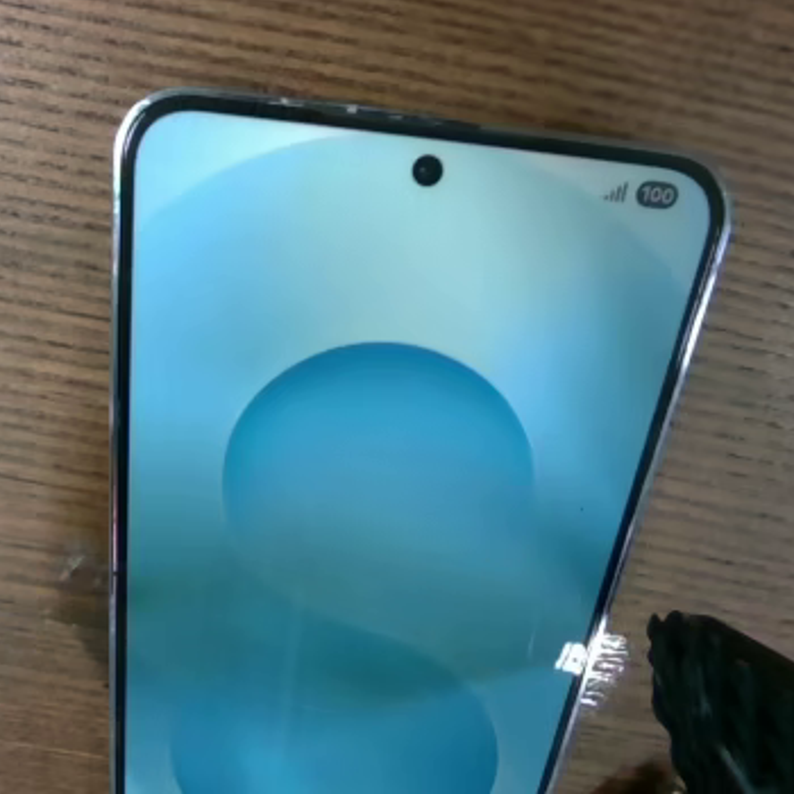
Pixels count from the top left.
How far the fingers are from the phone located at (414, 282) in metres? No need to be exact. -> 0.05 m.
